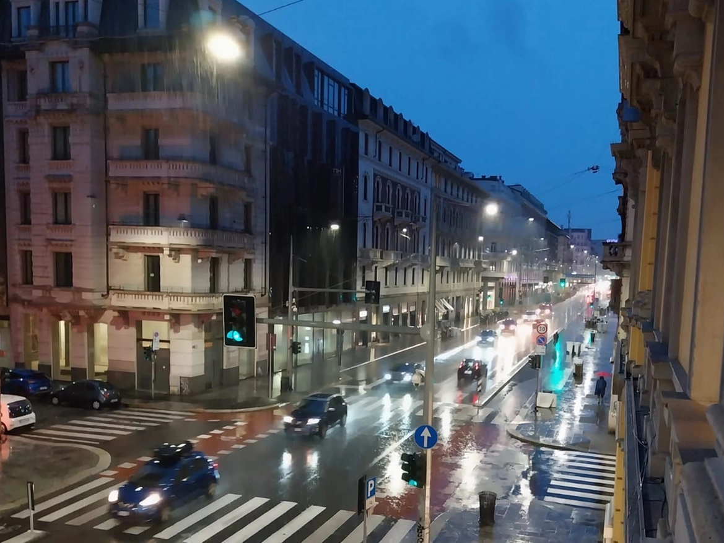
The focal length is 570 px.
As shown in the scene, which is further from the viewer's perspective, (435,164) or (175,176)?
(435,164)

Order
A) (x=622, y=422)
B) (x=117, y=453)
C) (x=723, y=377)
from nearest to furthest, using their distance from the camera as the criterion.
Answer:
(x=723, y=377)
(x=622, y=422)
(x=117, y=453)

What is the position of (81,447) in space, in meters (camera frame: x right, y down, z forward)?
(-10.54, 6.67, 22.27)

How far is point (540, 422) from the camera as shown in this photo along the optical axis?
1011 inches

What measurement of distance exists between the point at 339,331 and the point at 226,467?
23.1 metres

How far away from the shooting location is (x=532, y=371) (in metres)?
38.8

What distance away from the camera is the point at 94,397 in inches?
1121

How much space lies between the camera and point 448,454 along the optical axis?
21361 mm

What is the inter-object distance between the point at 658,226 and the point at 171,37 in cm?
2888

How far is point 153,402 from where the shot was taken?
1169 inches

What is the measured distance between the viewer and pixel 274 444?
22.7 metres

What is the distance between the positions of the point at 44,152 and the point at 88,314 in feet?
30.8

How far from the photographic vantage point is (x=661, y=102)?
7172 millimetres

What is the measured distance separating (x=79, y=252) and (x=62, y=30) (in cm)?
1225

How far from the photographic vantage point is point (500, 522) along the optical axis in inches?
605

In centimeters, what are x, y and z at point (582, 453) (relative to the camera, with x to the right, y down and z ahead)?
(862, 712, 2159)

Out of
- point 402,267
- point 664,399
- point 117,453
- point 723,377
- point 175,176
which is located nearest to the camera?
point 723,377

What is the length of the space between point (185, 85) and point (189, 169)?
4.40m

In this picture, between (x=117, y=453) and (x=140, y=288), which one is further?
(x=140, y=288)

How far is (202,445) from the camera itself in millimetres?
22553

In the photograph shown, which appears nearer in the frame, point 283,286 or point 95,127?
point 95,127

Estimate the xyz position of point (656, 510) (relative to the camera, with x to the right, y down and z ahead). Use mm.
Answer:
(2708, 2202, 5035)

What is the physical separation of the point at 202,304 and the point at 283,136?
1270 centimetres
